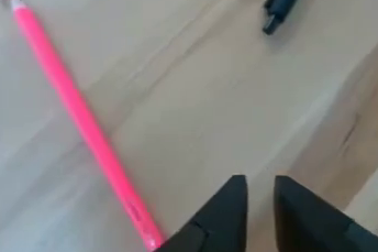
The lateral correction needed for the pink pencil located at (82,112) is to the left.
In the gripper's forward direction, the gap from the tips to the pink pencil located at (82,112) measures 2.4 inches.
